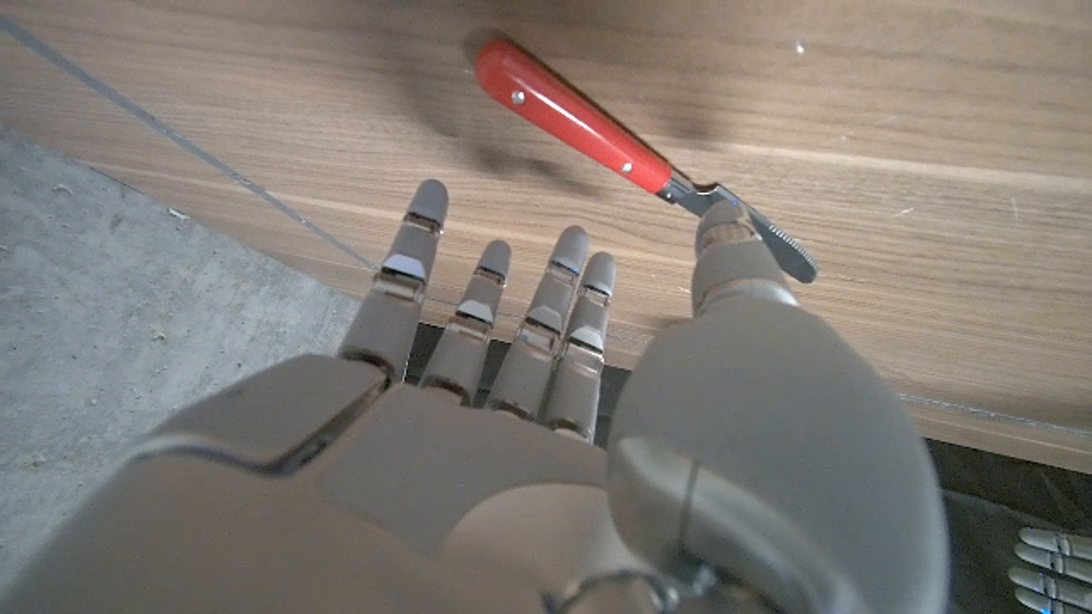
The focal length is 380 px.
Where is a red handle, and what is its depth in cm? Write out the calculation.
Location: (517, 82)
Edges: (478, 54), (665, 185)
Size in the image = √((665 − 478)² + (185 − 54)²) = 228 px
True size ≈ 8.6 cm
Depth = focal length × true size ÷ size in the image = 380 × 8.6 ÷ 228 = 14.3 cm
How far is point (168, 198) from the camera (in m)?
0.412
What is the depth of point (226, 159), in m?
0.278
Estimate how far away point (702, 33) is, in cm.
11.0
